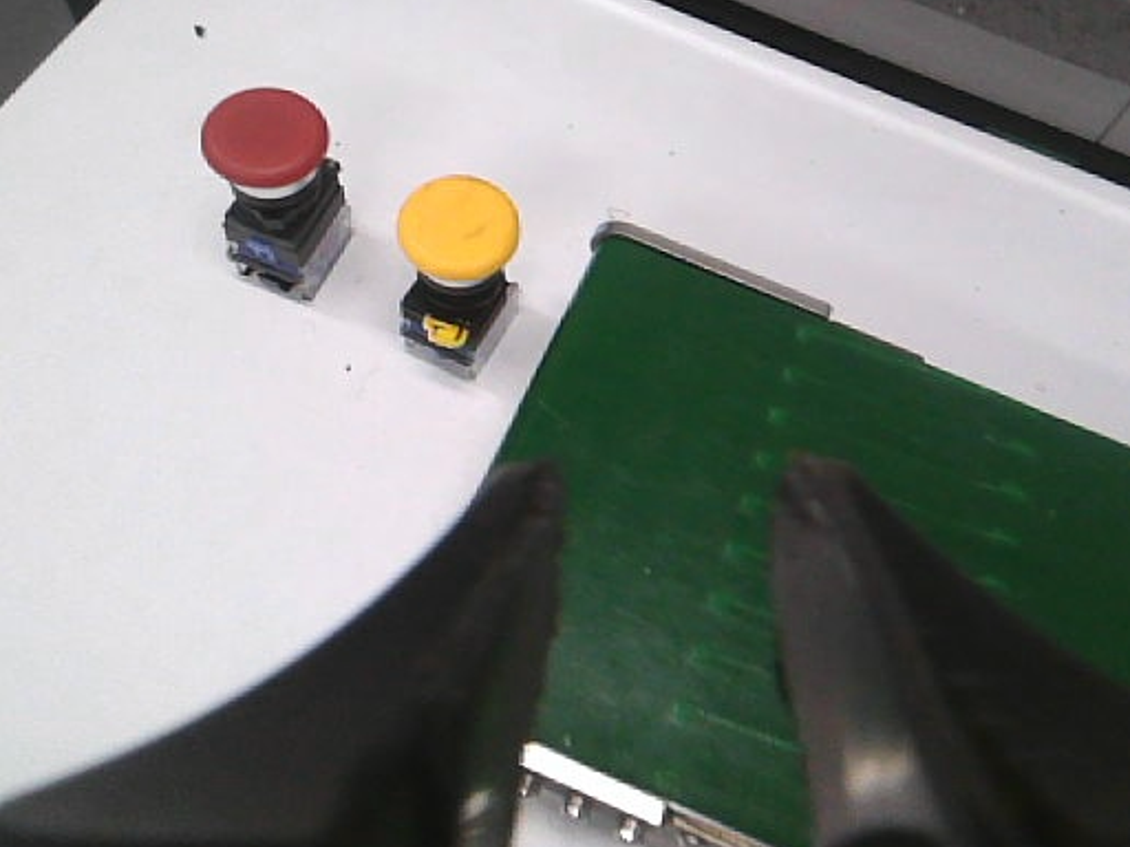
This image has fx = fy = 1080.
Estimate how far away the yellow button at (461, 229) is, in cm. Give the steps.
Physical span: about 3.6 cm
Edge pixels: (398, 229), (517, 229)
Span in pixels = 517 - 398 = 119 px
Depth = focal length * physical span / span in pixels = 1080 * 3.6 / 119 = 32.7 cm
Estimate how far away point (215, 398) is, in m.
0.373
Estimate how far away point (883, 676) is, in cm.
8.6
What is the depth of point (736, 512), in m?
0.311
